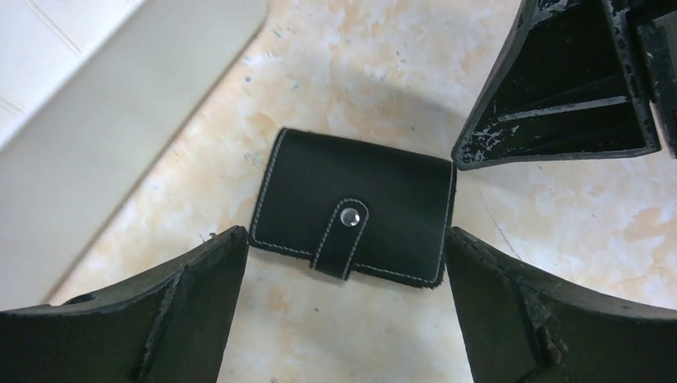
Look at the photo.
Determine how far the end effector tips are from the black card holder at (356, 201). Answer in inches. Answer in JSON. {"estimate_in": 1.4}
